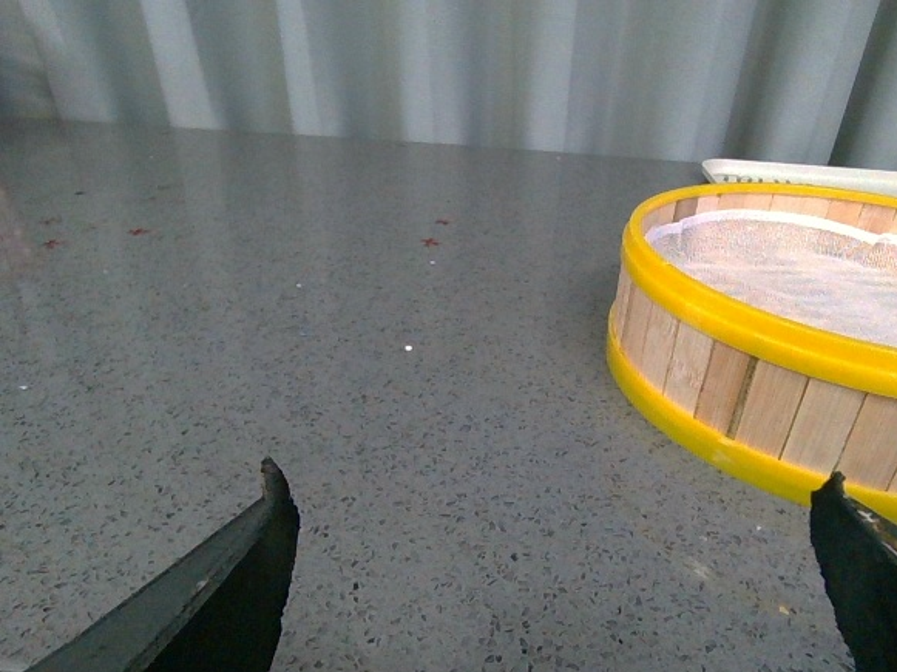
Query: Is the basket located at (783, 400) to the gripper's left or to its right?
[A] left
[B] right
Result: [B] right
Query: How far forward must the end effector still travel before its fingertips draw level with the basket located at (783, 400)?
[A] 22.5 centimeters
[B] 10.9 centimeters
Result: [B] 10.9 centimeters
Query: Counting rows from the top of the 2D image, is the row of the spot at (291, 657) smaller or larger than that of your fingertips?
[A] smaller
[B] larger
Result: [B] larger
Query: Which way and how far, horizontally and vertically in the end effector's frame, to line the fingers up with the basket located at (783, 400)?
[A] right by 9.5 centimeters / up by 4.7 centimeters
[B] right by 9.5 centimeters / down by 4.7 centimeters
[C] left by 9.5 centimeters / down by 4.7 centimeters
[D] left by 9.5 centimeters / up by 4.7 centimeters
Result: [B] right by 9.5 centimeters / down by 4.7 centimeters
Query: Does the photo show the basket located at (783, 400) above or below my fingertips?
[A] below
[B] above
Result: [B] above
